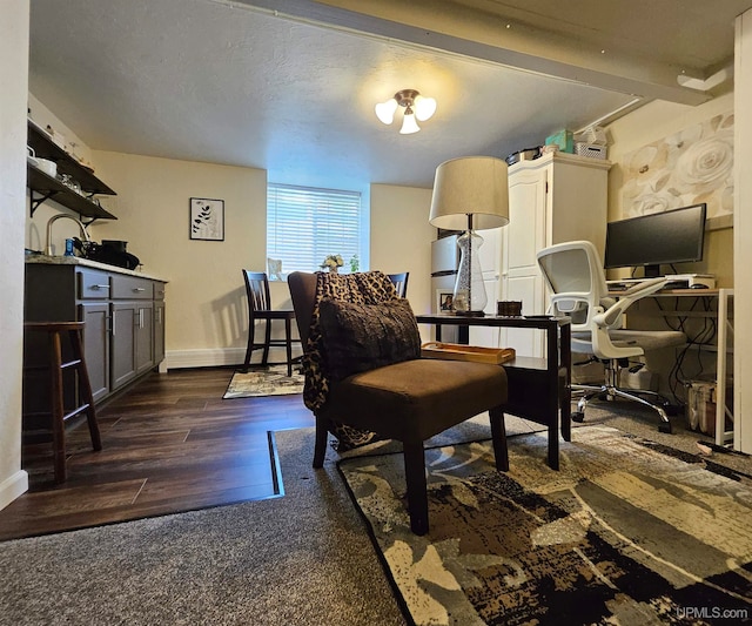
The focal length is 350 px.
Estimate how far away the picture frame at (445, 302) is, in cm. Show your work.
Endpoints: (445, 289), (445, 312)
Actual size ≈ 27.8 cm
Apparent size = 312 - 289 = 23 px
Depth = focal length * actual size / apparent size = 350 * 27.8 / 23 = 423.0 cm
